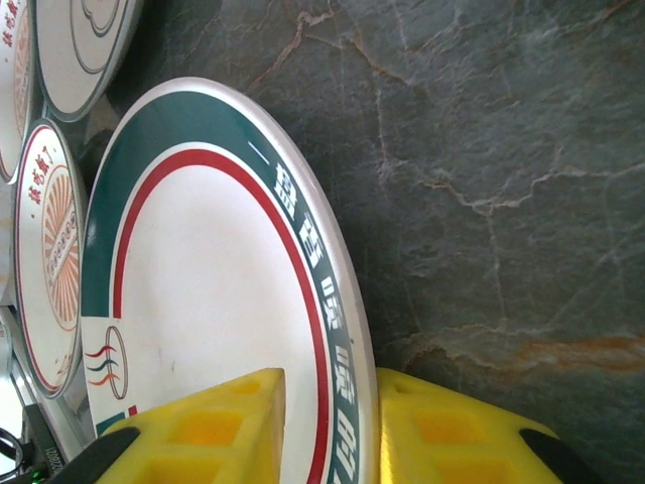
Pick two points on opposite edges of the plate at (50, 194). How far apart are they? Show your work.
True span ~ 17.4 cm
Edge pixels: (43, 392), (53, 124)
Span in the image = sqrt((53 - 43)**2 + (392 - 124)**2) = 268 px
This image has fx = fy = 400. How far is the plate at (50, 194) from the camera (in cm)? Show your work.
Depth = focal length * true span / span in the image = 400 * 17.4 / 268 = 26.0 cm
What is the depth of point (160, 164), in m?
0.153
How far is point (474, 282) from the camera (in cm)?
8.0
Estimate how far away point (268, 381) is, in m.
0.081
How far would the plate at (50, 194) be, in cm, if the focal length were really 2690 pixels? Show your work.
Depth = focal length * true span / span in the image = 2690 * 17.4 / 268 = 174.6 cm
